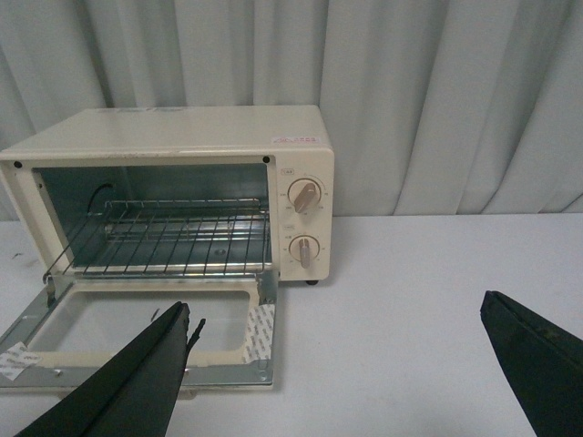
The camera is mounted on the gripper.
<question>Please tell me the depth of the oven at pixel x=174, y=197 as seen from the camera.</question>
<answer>Looks like 54.5cm.</answer>
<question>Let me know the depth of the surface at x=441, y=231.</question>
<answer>It's roughly 61.9cm from the lens.</answer>
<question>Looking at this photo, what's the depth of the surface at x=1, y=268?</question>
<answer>Close to 51.5cm.</answer>
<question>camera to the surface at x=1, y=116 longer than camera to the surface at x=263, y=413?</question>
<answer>Yes.</answer>
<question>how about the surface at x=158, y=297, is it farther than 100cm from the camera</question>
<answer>No.</answer>
